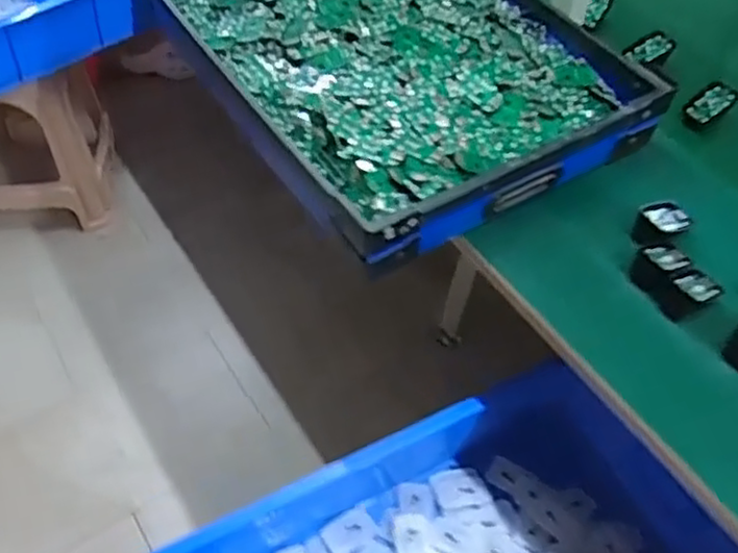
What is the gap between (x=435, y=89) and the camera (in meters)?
0.89

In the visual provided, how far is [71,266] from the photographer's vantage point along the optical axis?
165.3 centimetres

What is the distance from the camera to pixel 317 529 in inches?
36.48

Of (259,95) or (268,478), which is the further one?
(268,478)

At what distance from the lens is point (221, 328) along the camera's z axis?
1597 millimetres

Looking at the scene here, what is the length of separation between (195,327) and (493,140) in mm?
945

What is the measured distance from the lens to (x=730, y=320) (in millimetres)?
780

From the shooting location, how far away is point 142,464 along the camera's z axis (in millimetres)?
1383

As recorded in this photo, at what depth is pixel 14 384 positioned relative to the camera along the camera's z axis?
1.45m

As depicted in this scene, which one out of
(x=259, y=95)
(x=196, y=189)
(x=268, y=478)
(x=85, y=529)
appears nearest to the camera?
(x=259, y=95)

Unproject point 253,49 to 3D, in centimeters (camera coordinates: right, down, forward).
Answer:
(-15.3, -29.8, 93.6)

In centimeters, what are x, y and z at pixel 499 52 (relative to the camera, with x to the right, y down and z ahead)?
(17.1, -29.6, 96.0)

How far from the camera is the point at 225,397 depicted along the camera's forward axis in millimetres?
1554

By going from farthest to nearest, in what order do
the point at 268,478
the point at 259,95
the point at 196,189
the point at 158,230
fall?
1. the point at 196,189
2. the point at 158,230
3. the point at 268,478
4. the point at 259,95

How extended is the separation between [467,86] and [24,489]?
1111mm

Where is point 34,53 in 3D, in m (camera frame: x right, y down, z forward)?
(-0.668, -0.445, 1.397)

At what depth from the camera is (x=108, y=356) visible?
5.163 feet

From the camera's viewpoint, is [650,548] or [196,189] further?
[196,189]

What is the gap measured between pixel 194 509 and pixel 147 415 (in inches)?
9.21

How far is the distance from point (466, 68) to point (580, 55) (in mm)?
173

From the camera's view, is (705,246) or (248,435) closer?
(705,246)

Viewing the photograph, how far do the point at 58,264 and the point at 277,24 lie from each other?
0.97 metres

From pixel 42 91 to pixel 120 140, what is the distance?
0.81 m
